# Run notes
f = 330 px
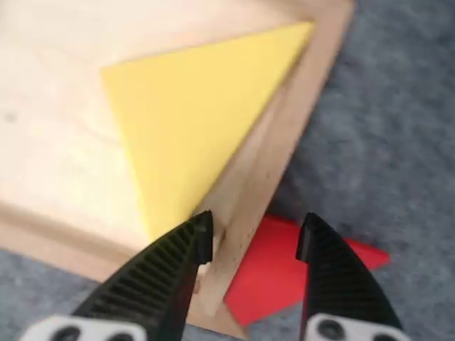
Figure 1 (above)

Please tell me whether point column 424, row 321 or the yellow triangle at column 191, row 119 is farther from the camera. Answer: My answer is point column 424, row 321.
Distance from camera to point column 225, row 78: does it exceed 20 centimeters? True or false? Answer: false
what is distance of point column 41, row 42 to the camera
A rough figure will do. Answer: The camera is 11 centimeters from point column 41, row 42.
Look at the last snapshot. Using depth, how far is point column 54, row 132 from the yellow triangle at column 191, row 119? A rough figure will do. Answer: Straight line: 5 centimeters.
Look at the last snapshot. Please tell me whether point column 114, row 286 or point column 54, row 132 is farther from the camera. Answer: That would be point column 54, row 132.
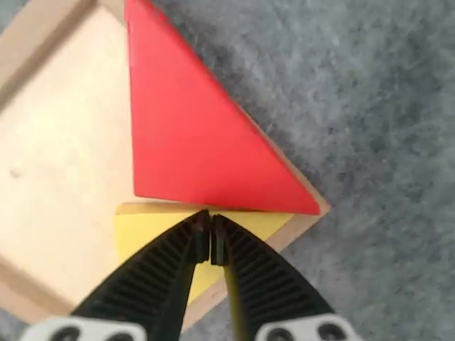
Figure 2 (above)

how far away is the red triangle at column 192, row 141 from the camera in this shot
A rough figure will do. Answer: 11 centimeters from the camera.
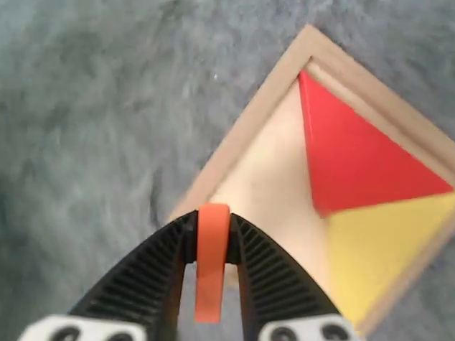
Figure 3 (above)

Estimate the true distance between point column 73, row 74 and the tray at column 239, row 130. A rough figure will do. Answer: Looks like 9 centimeters.
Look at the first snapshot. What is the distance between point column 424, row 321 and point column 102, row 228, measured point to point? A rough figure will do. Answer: Around 15 centimeters.
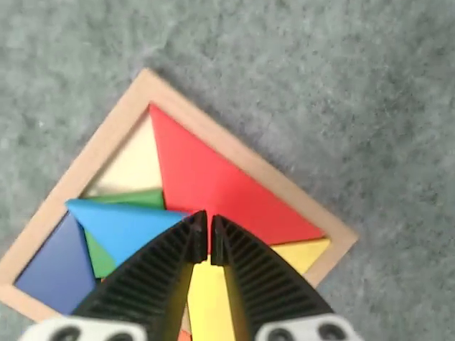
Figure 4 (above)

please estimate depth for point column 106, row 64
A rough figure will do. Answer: Close to 14 centimeters.
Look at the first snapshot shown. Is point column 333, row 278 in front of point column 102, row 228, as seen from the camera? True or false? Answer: true
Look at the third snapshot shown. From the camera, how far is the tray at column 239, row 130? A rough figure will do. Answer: About 16 centimeters.
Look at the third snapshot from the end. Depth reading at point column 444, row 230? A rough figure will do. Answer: The camera is 15 centimeters from point column 444, row 230.
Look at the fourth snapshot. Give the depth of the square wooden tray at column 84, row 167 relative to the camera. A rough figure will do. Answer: The square wooden tray at column 84, row 167 sits about 14 centimeters away.
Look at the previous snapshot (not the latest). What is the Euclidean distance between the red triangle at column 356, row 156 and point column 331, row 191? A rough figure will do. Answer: approx 2 centimeters
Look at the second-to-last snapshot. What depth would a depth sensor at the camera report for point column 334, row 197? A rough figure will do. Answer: Depth: 16 centimeters.
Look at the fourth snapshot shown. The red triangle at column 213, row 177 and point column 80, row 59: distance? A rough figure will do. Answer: That's roughly 8 centimeters.
